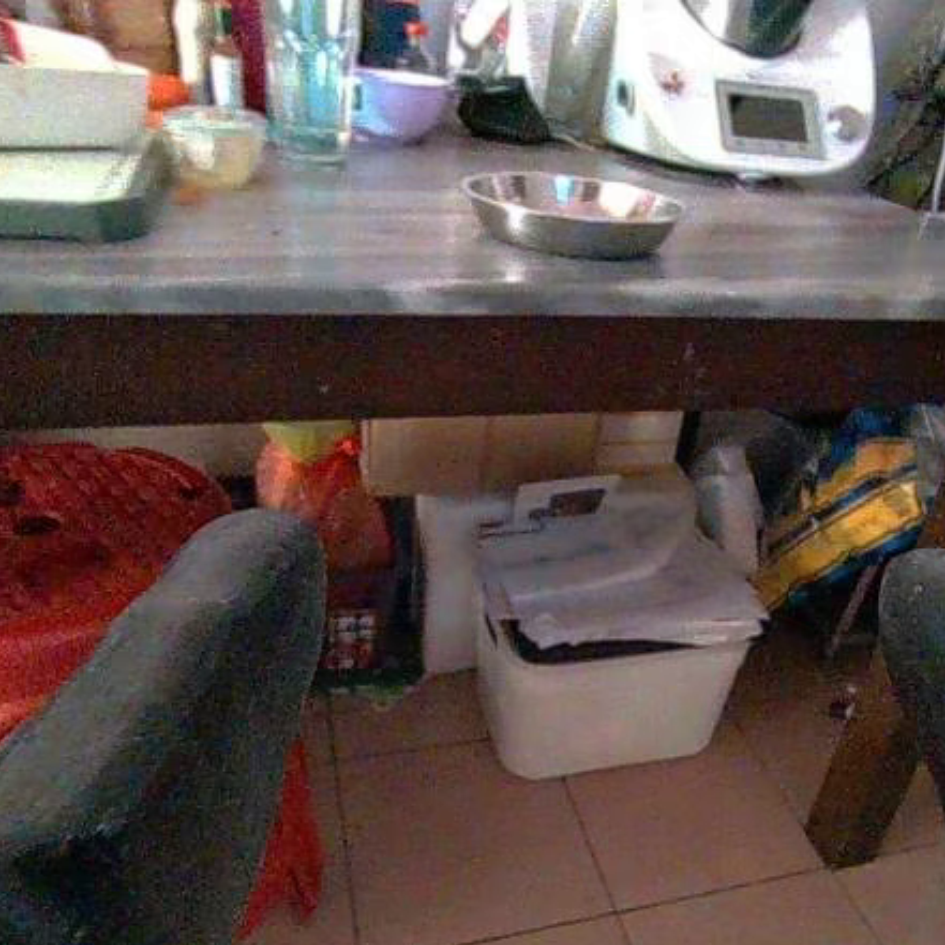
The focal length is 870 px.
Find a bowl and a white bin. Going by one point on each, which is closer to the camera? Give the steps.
Bowl: pixel (598, 223), depth ≈ 54.0 cm
White bin: pixel (562, 718), depth ≈ 107.0 cm
Compare the depths: 54.0 < 107.0
Answer: bowl
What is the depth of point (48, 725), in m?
0.063
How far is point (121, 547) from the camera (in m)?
0.696
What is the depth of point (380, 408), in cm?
52.2
